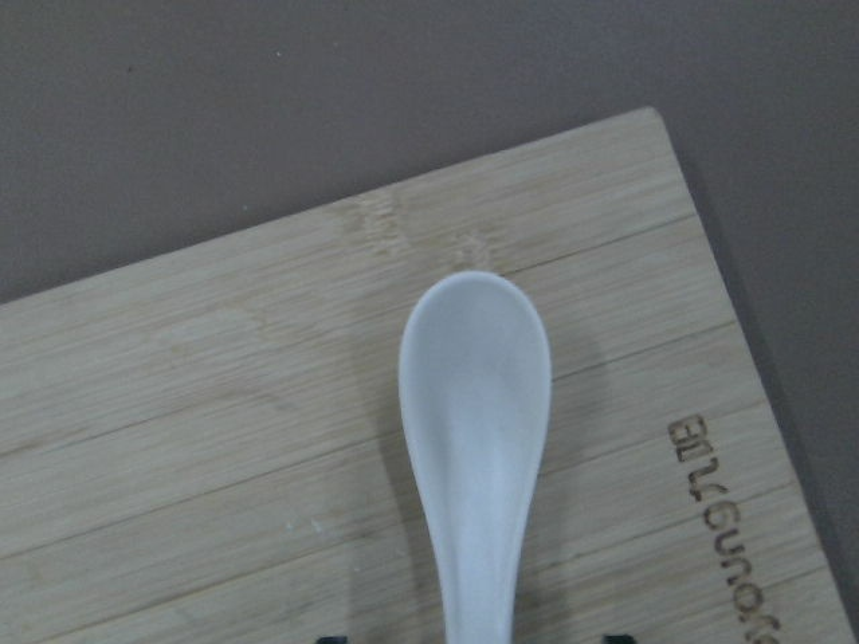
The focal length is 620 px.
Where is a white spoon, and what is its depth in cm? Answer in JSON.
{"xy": [475, 368], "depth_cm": 15.9}
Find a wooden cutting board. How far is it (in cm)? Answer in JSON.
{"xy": [207, 483], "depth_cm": 15.9}
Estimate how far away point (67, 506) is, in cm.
15.7
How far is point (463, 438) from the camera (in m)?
0.155
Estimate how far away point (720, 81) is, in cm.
19.1
